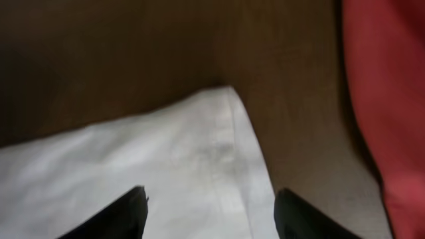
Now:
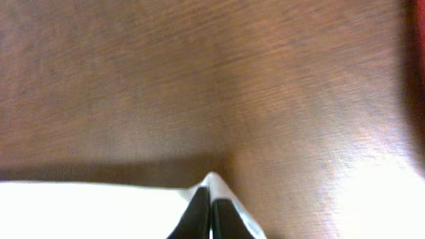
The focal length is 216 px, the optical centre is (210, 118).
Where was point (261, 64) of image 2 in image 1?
[264, 84]
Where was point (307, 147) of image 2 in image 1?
[289, 136]
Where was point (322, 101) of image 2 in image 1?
[298, 109]
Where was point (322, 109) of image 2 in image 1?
[298, 114]
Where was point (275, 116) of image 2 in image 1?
[270, 116]
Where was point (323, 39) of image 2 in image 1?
[299, 74]
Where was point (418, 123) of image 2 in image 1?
[350, 125]
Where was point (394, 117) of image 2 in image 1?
[338, 120]
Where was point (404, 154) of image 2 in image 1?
[344, 143]
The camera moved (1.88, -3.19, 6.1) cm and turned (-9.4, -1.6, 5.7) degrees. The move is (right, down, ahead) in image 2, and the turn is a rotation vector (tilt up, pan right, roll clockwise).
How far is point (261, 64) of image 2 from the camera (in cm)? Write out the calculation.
Match in image 1: (264, 84)
Lens distortion: small
Without the rotation = (264, 84) rotated by (9.4, 1.6, -5.7) degrees = (267, 40)
Disparity in y = 40 - 64 = -24 px
Pixels from centre = 40 - 118 = -78 px
Depth = (focal length * move down - pixels from centre * move ahead) / disparity = (216 * (-3.19) - (-78) * 6.1) / (-24) = (-689.04 - (-475.8)) / (-24) = -213.24 / (-24) = 8.9 cm
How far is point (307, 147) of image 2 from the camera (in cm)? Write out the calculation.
Match in image 1: (289, 136)
Lens distortion: small
Without the rotation = (289, 136) rotated by (9.4, 1.6, -5.7) degrees = (296, 92)
Disparity in y = 92 - 147 = -55 px
Pixels from centre = 92 - 118 = -26 px
Depth = (focal length * move down - pixels from centre * move ahead) / disparity = (216 * (-3.19) - (-26) * 6.1) / (-55) = (-689.04 - (-158.6)) / (-55) = -530.44 / (-55) = 9.6 cm
